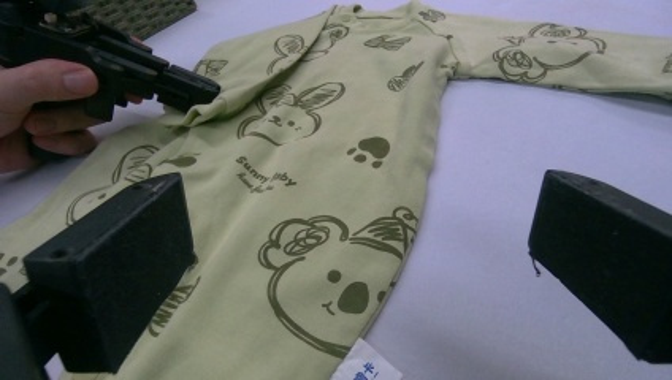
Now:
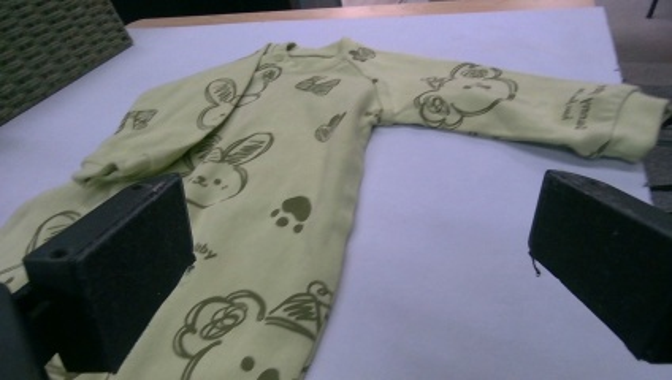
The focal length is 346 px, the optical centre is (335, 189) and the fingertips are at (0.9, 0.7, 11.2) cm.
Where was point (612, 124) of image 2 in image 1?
out of view
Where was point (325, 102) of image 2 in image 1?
[397, 56]
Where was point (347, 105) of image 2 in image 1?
[423, 56]
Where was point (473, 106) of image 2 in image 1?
[558, 59]
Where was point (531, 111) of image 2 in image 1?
[625, 65]
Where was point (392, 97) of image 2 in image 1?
[467, 53]
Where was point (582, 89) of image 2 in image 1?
out of view
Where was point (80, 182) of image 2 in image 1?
[162, 126]
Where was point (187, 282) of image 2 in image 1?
[269, 204]
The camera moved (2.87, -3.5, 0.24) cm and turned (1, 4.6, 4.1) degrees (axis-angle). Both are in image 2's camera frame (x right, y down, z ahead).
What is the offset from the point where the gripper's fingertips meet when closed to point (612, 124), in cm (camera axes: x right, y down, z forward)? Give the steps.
Match in image 1: out of view, so can't triangulate
Estimated depth ≈ 20.1 cm
Right of the camera ≈ 16.3 cm
Down from the camera ≈ -3.8 cm
From the fingertips = (right, down, depth) − fingertips = (16.3, -3.8, 20.1) − (0.9, 0.7, 11.2) = (15.4, -4.5, 8.9) cm
If I closed now, would that point be between the fingertips? no
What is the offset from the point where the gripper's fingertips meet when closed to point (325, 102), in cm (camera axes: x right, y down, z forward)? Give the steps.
Match in image 1: (397, 56)
Lens distortion: small
With the camera's turn undone = (397, 56) rotated by (-1, -4.6, -4.1) degrees = (359, 61)
Shift in y = 61 − 102 = -41 px
Pixels from centre = 61 − 189 = -128 px
Depth = (focal length × move down − pixels from centre × move ahead) ÷ shift = (346 × (-3.5) − (-128) × 0.24) ÷ (-41) = (-1211 − (-30.72)) ÷ (-41) = -1180.28 ÷ (-41) = 28.8 cm
Right of the camera = (x − centre x) × depth ÷ focal length = (325 − 335) × 28.8 ÷ 346 = -0.8 cm
Down from the camera = (y − centre y) × depth ÷ focal length = (102 − 189) × 28.8 ÷ 346 = -7.2 cm
From the fingertips = (right, down, depth) − fingertips = (-0.8, -7.2, 28.8) − (0.9, 0.7, 11.2) = (-1.7, -7.9, 17.6) cm
If I closed now, would that point be between the fingertips? no
